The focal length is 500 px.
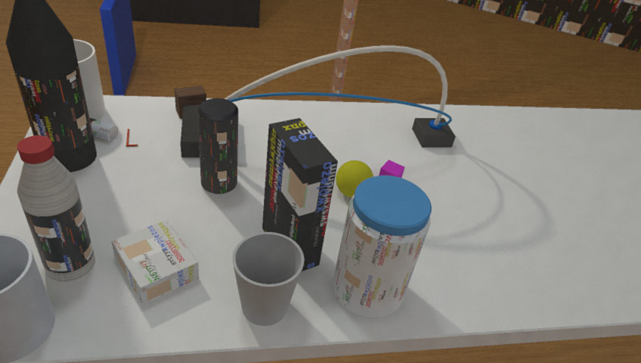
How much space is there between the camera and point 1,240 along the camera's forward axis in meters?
0.50

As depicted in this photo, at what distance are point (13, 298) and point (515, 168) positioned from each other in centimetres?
75.6

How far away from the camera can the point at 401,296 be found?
58.4 cm

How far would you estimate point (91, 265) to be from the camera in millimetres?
594

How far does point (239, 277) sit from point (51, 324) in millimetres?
209

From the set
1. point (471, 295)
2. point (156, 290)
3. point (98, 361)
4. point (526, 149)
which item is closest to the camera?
point (98, 361)

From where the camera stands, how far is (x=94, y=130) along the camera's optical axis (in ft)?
2.55

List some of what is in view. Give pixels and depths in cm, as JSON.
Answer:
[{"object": "cup", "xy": [267, 268], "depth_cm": 58.5}, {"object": "jar", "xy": [380, 245], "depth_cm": 50.9}, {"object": "ball", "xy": [351, 176], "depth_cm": 71.7}, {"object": "box", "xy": [155, 261], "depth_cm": 58.1}]

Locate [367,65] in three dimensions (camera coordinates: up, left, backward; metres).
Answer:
(0.629, -0.256, -2.696)

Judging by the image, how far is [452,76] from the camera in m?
2.71

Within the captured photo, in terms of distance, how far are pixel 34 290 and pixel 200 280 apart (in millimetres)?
180

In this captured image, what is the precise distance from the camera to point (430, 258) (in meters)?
0.68

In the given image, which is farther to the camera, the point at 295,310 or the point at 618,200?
the point at 618,200

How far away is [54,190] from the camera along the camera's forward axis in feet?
1.65

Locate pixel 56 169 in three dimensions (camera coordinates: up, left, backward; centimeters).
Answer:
(1.3, 26.8, -50.4)

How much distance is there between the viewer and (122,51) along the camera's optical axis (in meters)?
2.12

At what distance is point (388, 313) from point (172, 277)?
256 mm

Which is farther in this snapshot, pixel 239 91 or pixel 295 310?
pixel 239 91
